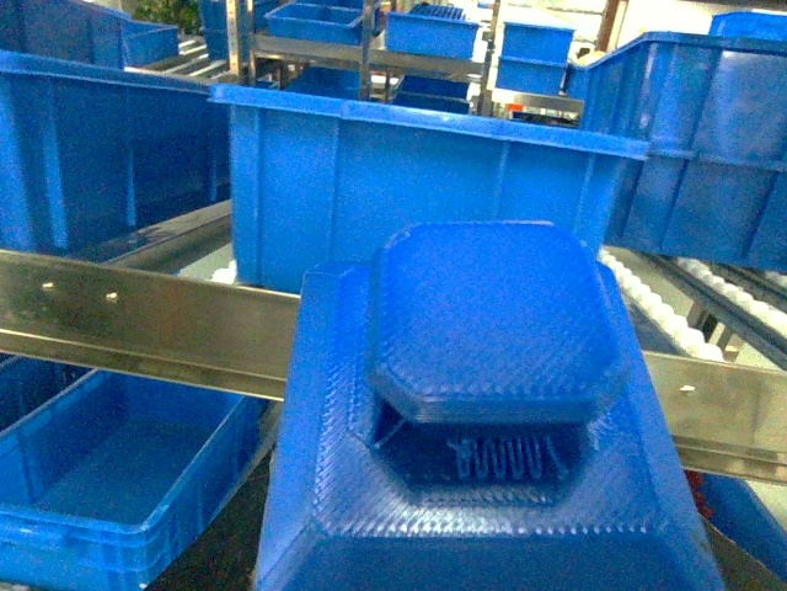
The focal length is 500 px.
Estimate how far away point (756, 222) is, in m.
0.779
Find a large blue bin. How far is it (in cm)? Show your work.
Location: (701, 95)
Edges: (677, 33), (677, 255)
Apparent size = 255 - 33 = 222 px
Real size ~ 33.2 cm
Distance = focal length * real size / apparent size = 500 * 33.2 / 222 = 74.8 cm
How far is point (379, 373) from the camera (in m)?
0.059
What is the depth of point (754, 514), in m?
0.822
